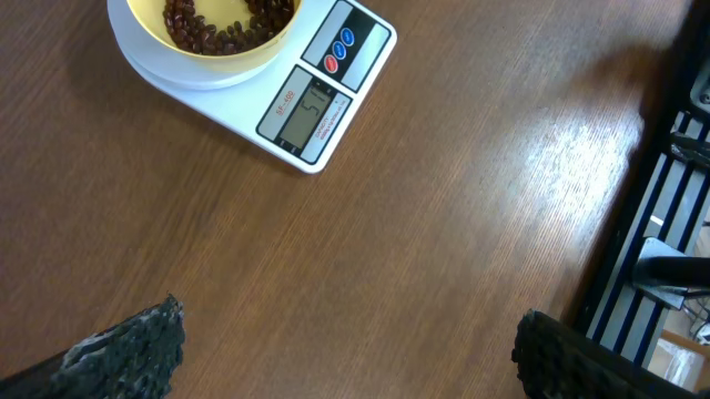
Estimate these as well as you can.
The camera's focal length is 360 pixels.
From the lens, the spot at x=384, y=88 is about 12.9 inches away.
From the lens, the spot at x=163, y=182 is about 11.8 inches away.
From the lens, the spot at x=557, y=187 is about 13.1 inches away.
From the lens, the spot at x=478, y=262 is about 12.5 inches away.
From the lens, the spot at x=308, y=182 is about 12.2 inches away.
